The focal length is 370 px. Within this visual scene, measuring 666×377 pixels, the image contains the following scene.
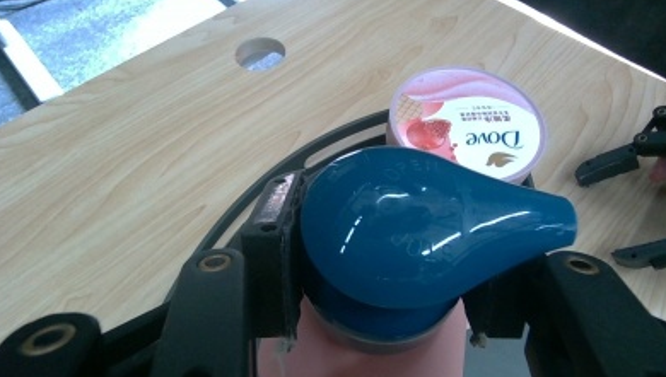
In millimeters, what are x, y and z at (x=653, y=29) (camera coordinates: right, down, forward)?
(837, -415, 943)

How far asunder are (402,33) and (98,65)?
4.121ft

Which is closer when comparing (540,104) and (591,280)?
(591,280)

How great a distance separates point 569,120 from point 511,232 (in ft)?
1.015

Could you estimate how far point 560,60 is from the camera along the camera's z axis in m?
0.362

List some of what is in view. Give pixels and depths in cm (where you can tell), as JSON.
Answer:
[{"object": "blue cap", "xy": [415, 232]}, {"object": "Dove ice-cream cup", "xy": [468, 123], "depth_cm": 22.4}]

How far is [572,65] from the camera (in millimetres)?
358

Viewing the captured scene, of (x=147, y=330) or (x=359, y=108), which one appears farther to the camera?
(x=359, y=108)

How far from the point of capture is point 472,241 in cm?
7.3

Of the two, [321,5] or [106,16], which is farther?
[106,16]

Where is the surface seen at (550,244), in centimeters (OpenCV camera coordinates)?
(4.5, 1.2, 7.4)

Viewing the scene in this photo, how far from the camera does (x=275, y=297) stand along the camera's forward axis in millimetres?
79

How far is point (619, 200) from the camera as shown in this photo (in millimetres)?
277

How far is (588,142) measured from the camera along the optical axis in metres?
0.307

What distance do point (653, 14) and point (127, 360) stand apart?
51.55 inches

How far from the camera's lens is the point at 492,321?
82mm

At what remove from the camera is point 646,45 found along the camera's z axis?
3.178 feet

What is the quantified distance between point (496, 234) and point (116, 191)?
29.1cm
